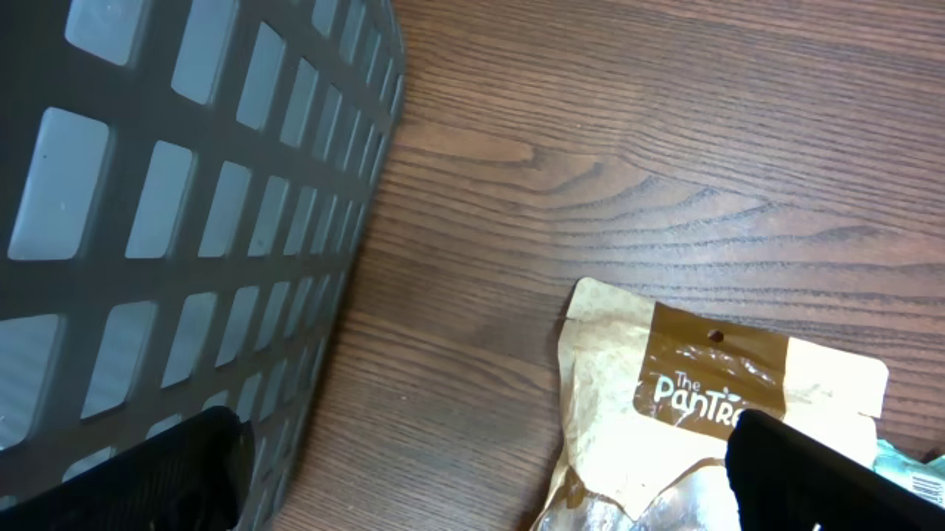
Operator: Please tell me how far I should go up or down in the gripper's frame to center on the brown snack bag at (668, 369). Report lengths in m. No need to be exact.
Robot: You'd move 0.08 m down.
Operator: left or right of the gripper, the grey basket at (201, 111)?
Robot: I'd say left.
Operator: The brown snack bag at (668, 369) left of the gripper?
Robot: no
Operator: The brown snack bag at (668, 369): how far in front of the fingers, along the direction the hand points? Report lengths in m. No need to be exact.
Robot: Looks like 0.12 m.
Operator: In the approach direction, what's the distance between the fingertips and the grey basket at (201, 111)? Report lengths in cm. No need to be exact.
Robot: Around 5 cm to go.
